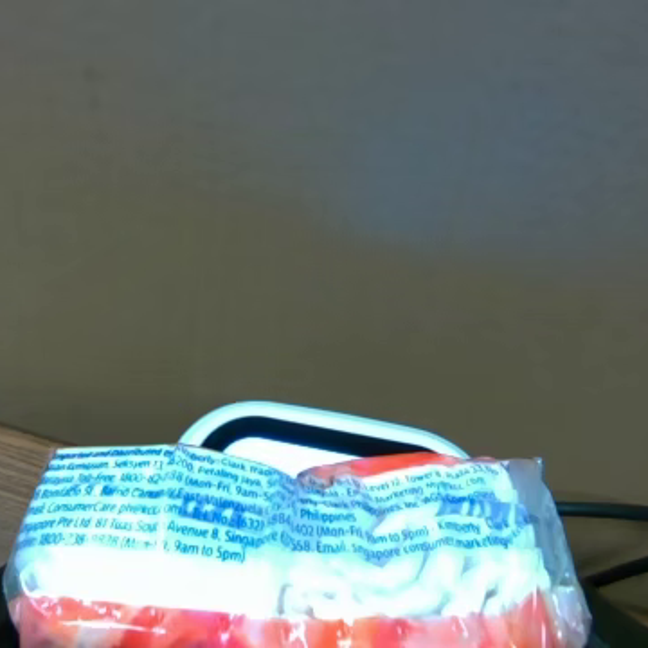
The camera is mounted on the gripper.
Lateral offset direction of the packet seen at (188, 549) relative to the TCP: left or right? left
